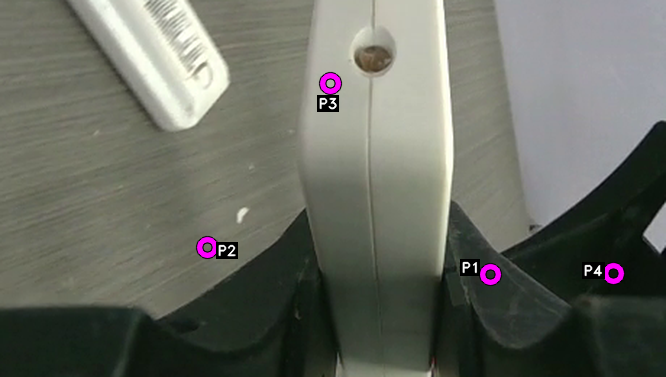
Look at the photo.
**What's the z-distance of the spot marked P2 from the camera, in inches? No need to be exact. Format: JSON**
{"value_in": 13}

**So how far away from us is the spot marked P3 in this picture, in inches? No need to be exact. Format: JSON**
{"value_in": 3}

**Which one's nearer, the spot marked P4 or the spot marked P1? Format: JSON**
{"value": "spot marked P1"}

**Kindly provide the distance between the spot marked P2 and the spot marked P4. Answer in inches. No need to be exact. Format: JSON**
{"value_in": 8}

